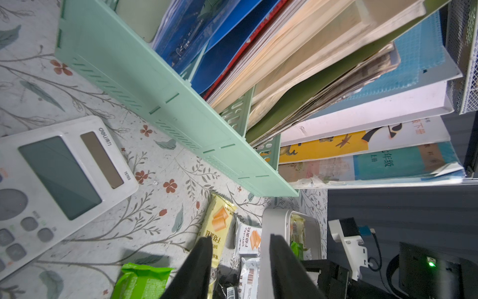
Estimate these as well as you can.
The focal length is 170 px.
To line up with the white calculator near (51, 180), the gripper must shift left.
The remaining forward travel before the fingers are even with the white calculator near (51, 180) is 4.0 centimeters.
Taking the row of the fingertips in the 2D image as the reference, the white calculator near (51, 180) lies above it.
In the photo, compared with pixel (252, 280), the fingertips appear higher.
